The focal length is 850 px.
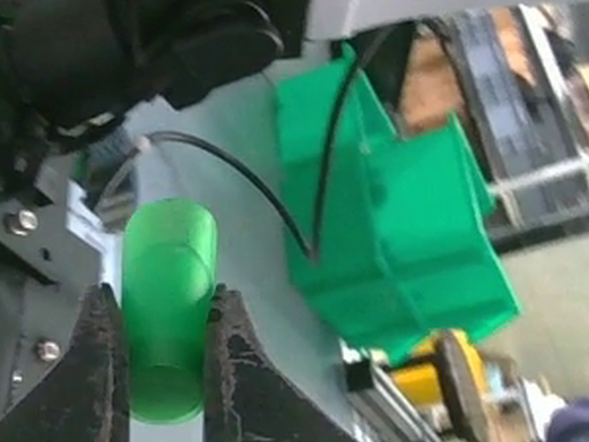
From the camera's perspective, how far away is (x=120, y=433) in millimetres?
84

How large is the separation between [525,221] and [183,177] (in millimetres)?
3688

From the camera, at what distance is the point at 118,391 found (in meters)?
0.096

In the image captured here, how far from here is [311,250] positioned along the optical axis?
685 mm

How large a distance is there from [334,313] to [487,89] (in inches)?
139.40

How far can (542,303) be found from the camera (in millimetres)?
4221

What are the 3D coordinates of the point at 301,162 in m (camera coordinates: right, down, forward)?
(0.004, -0.053, 0.766)

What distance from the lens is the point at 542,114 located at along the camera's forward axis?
157.12 inches

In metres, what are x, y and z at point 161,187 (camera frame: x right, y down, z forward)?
(-0.082, -0.020, 0.507)

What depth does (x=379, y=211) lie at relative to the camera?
681mm

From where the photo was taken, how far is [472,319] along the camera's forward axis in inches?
28.68

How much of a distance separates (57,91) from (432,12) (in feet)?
0.526

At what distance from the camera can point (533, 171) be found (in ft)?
12.962

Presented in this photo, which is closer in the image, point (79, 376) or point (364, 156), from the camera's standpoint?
point (79, 376)

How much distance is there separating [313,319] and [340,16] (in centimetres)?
42.2

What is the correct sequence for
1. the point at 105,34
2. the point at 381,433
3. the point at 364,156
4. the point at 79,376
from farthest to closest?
1. the point at 381,433
2. the point at 364,156
3. the point at 105,34
4. the point at 79,376

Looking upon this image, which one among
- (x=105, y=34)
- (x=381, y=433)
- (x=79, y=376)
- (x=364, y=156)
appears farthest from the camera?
(x=381, y=433)

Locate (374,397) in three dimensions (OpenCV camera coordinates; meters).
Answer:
(0.066, 0.154, 0.756)

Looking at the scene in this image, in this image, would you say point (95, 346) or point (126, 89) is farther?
point (126, 89)

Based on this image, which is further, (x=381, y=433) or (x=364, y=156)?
(x=381, y=433)

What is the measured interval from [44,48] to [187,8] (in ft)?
0.235

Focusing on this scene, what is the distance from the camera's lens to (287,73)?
2.795 ft

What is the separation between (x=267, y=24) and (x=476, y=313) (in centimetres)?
45.1
